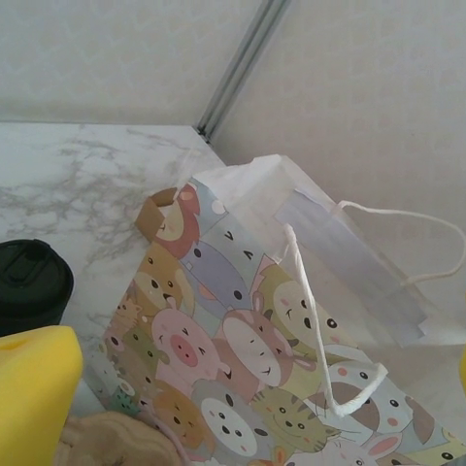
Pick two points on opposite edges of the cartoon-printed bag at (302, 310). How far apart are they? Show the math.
Actual span ≈ 24.3 cm
Edge pixels: (116, 310), (434, 310)
Span in pixels = 434 − 116 = 318 px
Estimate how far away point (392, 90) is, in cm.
64.7
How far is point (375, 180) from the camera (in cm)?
69.6
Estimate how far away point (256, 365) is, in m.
0.237
